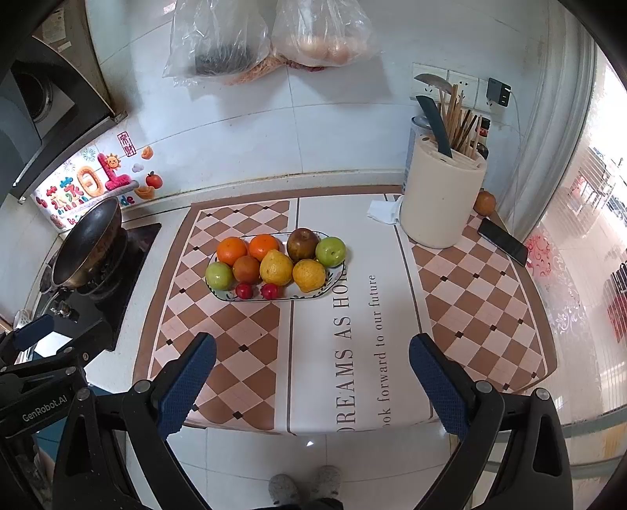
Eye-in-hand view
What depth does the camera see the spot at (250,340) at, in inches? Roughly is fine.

Looks like 16 in.

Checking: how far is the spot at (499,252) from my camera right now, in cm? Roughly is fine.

Estimated at 46 cm.

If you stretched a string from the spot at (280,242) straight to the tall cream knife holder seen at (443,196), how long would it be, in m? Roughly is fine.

The distance is about 0.34 m.

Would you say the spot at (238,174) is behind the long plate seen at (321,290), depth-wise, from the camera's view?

Yep

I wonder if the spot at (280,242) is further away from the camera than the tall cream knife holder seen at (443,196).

Yep

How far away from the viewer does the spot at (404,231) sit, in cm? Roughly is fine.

Estimated at 51 cm.

